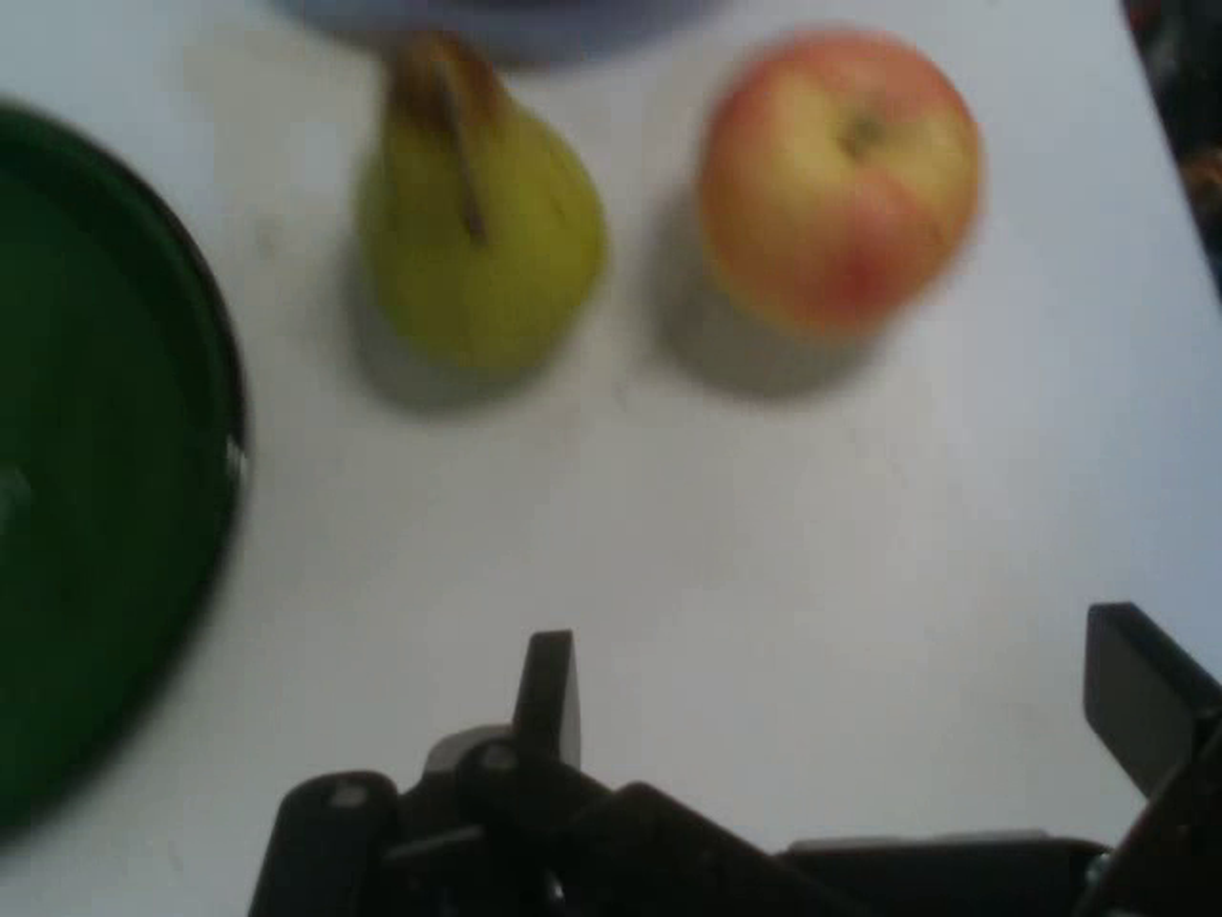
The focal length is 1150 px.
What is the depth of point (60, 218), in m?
0.37
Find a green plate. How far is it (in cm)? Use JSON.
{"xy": [121, 377], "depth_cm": 36.0}
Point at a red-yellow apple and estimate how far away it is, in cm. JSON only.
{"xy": [842, 144], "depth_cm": 31.2}
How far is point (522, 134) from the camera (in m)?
0.33
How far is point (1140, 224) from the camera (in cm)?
39.4
